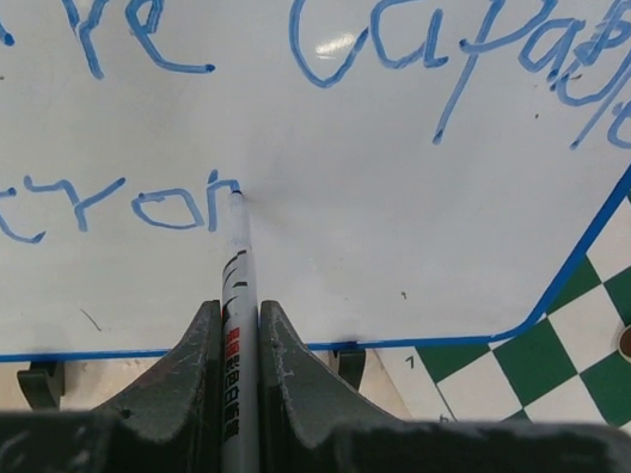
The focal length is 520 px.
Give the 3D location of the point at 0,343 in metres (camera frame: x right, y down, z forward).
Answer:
(-0.148, 0.050, 0.226)

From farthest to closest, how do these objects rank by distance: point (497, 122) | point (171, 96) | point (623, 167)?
point (623, 167)
point (497, 122)
point (171, 96)

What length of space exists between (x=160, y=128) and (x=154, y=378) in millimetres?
95

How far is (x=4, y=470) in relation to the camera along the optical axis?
0.098ft

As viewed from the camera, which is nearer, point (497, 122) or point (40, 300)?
point (497, 122)

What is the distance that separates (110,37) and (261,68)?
1.66 inches

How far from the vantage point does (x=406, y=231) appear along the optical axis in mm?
205

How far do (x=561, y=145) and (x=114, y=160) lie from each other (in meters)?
0.149

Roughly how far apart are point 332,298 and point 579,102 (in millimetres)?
118

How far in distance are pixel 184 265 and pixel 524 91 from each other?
135mm

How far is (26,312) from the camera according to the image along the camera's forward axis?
0.213 meters

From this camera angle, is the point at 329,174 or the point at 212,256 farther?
the point at 212,256

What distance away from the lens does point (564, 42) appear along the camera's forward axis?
155 mm

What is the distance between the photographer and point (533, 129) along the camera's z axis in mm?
177

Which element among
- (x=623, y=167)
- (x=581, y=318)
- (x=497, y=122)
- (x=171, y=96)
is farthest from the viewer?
(x=581, y=318)

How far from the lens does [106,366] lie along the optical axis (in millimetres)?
264

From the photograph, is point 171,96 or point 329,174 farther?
point 329,174

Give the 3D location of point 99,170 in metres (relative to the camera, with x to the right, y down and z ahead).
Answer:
(-0.072, -0.022, 0.165)

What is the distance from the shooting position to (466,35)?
5.89 inches

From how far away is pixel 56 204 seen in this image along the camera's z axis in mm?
173

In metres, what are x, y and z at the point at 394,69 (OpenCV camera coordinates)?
(0.023, -0.049, 0.154)

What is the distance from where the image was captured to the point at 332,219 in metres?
0.195

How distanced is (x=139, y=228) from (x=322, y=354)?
0.124 m
